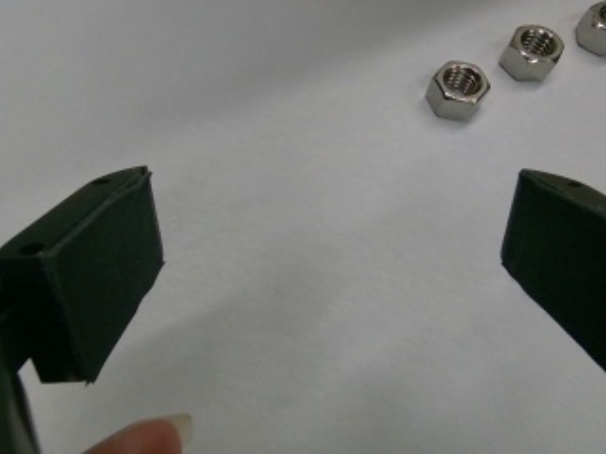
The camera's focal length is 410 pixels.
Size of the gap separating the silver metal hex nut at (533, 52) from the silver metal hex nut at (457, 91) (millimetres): 18
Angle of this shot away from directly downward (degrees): 23
